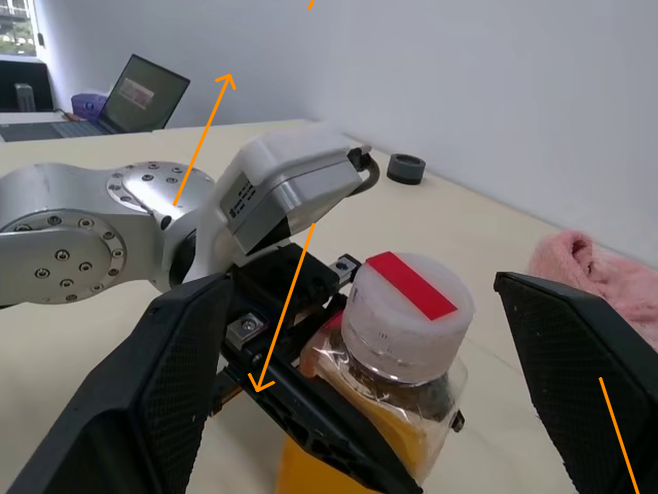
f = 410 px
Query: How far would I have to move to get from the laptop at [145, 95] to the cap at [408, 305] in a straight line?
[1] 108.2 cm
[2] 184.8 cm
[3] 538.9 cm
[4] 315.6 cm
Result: [1]
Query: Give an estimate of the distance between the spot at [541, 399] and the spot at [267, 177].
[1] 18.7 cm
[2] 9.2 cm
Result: [2]
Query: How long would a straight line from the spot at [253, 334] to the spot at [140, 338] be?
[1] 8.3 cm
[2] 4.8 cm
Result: [1]
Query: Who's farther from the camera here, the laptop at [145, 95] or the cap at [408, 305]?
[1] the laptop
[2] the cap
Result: [1]
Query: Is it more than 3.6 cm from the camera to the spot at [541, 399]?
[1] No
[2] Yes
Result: [2]
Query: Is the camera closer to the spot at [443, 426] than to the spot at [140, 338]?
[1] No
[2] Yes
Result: [1]
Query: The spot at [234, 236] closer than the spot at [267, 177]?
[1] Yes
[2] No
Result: [2]
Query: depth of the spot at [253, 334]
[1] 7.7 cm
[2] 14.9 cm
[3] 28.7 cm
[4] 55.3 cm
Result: [2]
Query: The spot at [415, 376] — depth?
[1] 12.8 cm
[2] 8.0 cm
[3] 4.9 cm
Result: [1]
